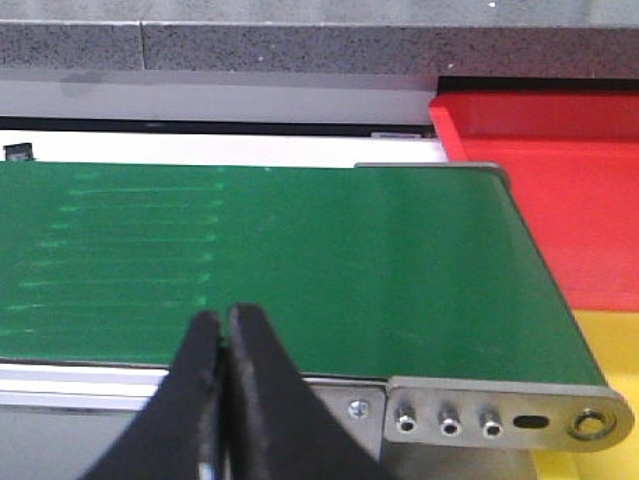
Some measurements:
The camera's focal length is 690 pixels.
Need the vertical delta between the gripper's pointing axis and the yellow tray seen at (x=618, y=470) in end-effector coordinates. Measure in meters.
Answer: 0.14 down
which way to nudge the arm for the yellow tray seen at (x=618, y=470), left or right
Answer: right
Which way should the end effector shift to line up with the flat red plastic tray seen at (x=562, y=192), left or right?
Answer: right
